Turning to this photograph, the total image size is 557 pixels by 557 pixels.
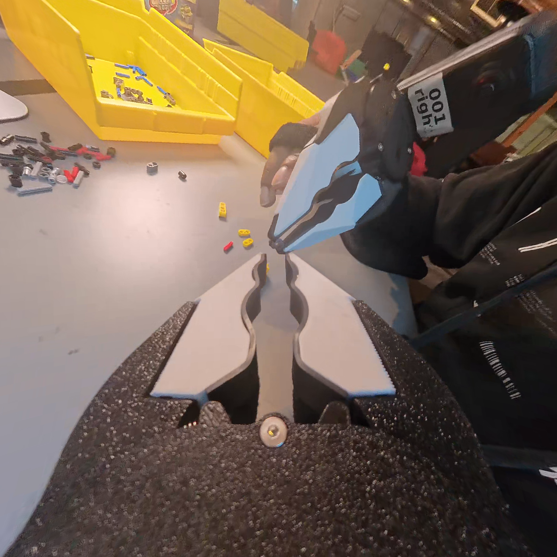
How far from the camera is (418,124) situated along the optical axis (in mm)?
196

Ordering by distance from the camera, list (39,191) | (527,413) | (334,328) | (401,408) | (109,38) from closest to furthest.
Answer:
(401,408), (334,328), (527,413), (39,191), (109,38)

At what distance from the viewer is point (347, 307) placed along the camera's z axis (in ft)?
0.305

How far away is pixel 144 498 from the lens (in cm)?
4.3

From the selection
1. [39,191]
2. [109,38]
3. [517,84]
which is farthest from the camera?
[109,38]

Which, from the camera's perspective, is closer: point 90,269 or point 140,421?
point 140,421

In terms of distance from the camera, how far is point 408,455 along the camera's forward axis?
0.158ft

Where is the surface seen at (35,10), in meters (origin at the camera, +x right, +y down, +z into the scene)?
(-0.259, -0.285, 0.259)

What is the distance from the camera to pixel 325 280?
0.356 feet

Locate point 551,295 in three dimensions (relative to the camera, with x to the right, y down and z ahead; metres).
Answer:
(0.217, 0.013, 0.188)

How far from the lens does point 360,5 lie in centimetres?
386.9

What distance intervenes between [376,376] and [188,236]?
24.3 centimetres

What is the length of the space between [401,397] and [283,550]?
42 mm

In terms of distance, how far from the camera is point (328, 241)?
38.1cm

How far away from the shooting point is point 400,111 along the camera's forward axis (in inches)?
7.37

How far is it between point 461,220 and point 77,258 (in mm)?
450

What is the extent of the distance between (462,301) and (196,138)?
1.442 ft

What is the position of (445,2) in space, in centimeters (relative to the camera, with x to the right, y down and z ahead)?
(275.0, -452.4, 394.7)

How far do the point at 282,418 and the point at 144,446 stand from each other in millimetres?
31

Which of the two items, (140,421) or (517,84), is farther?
(517,84)

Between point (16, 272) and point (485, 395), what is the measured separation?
1.222ft

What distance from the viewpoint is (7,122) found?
0.845ft
